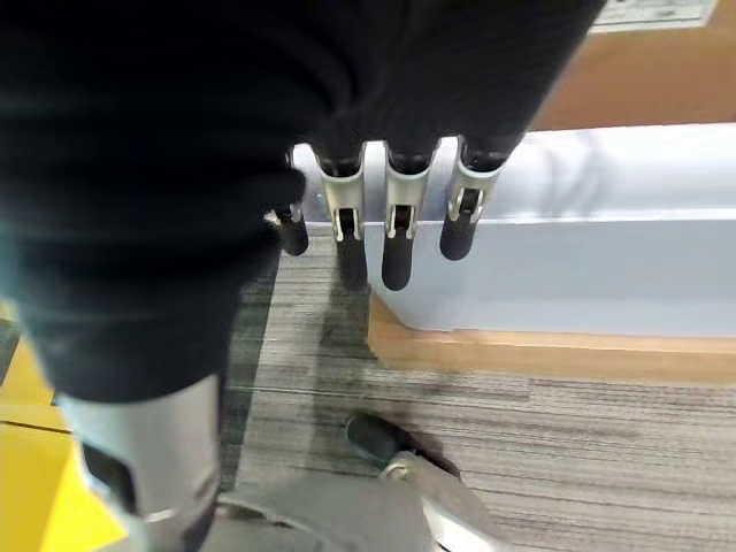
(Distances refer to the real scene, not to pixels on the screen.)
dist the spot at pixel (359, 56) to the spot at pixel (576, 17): 1.5 inches
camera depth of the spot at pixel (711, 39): 6.4 inches
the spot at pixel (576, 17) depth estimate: 2.4 inches
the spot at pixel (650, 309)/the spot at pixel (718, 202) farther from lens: the spot at pixel (650, 309)
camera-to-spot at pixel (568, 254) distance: 8.6 inches
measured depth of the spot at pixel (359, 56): 2.4 inches
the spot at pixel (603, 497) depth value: 20.3 inches
